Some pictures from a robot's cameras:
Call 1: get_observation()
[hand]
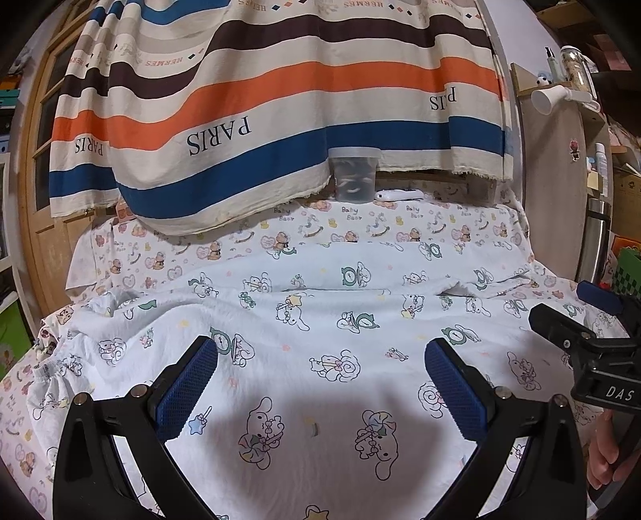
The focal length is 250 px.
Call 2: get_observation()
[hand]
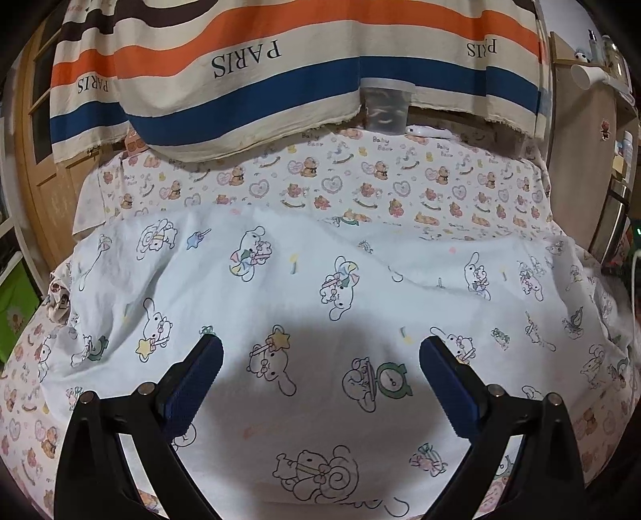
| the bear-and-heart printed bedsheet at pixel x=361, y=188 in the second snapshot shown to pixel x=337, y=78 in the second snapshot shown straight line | 0.199 m |
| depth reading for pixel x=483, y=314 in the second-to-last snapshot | 0.297 m |
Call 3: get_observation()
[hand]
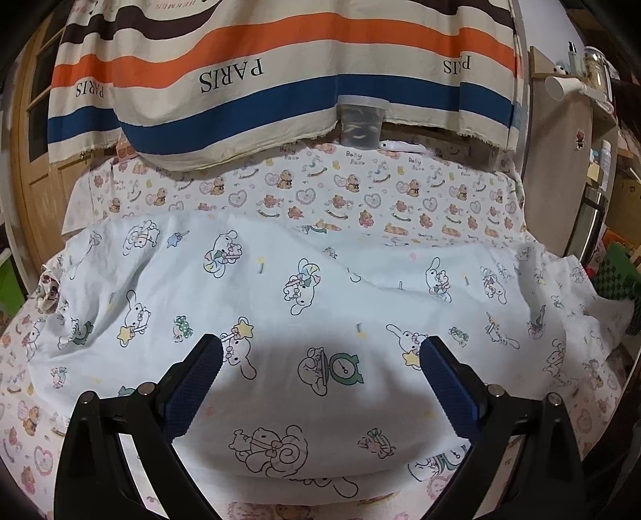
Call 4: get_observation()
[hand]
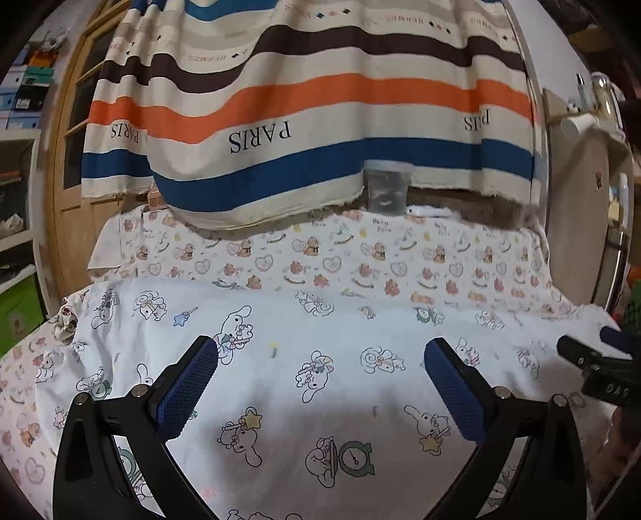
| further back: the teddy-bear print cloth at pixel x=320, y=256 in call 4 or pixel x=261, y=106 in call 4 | the teddy-bear print cloth at pixel x=320, y=256 in call 4 |
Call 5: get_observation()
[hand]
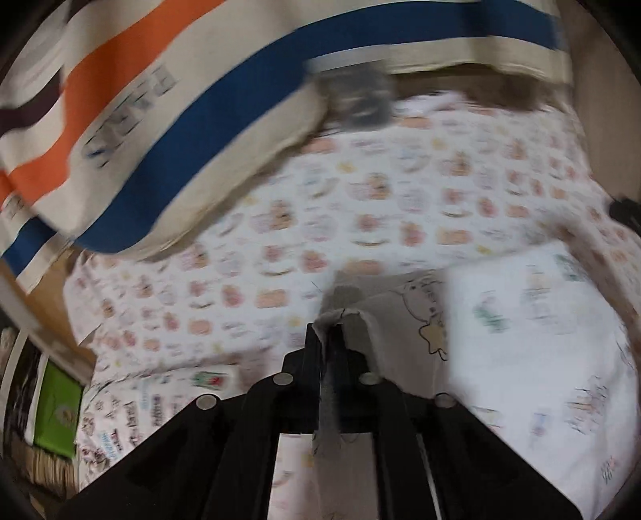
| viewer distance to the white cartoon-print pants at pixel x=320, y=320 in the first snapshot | 0.299 m |
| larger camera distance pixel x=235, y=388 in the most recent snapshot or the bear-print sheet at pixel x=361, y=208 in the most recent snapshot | the bear-print sheet at pixel x=361, y=208 in the most recent snapshot |
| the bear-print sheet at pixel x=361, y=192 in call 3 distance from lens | 0.452 m |
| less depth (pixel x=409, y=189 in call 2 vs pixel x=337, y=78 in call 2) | pixel x=337, y=78 in call 2 |
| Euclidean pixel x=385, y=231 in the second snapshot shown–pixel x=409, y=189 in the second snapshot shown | 0.173 m |
